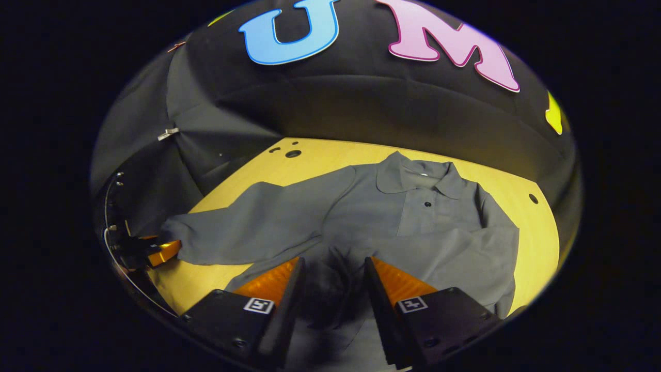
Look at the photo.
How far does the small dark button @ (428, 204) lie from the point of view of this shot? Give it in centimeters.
Approx. 29.5 cm
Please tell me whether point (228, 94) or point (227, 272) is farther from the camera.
Point (228, 94)
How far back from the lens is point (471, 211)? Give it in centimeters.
Approx. 25.6 cm
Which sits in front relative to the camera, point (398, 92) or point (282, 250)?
Point (282, 250)
